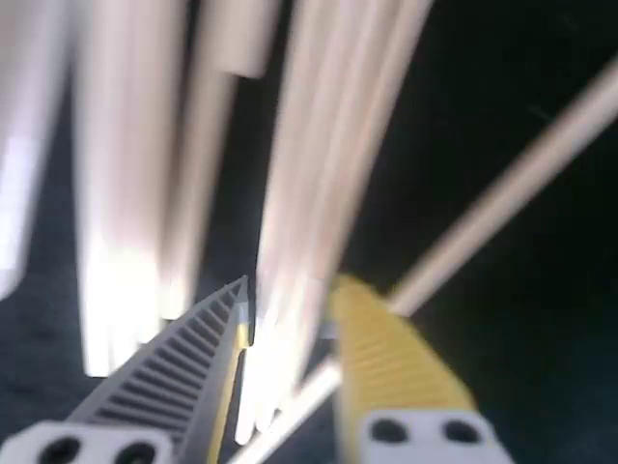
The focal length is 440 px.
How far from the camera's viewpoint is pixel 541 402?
0.142 meters

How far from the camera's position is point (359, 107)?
103 mm

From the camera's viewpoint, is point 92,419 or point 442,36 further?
point 442,36

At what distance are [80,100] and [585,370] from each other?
164 mm

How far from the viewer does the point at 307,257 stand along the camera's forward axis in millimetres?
120

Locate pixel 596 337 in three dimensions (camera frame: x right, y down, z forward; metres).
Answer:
(0.089, 0.033, 0.132)

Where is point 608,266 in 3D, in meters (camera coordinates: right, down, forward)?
(0.087, 0.011, 0.122)

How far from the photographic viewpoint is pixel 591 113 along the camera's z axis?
0.105 m

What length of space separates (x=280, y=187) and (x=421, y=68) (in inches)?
1.73

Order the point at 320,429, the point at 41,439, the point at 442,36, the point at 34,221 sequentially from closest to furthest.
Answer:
the point at 41,439 < the point at 442,36 < the point at 34,221 < the point at 320,429

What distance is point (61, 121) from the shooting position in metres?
0.109

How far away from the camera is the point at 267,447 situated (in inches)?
6.05

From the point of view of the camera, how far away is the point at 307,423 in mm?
149

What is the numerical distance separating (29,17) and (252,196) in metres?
0.065

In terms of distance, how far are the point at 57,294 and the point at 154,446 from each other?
0.079 m

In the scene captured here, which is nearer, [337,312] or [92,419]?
[92,419]

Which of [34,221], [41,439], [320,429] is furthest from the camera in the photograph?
[320,429]

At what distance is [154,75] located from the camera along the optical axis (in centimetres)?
10.5

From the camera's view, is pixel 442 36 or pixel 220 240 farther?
pixel 220 240

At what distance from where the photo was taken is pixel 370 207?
0.117 m

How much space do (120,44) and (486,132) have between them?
89 mm

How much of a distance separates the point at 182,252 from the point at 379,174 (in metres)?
0.059

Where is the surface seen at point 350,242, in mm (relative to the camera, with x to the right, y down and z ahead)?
(14, 4, 120)
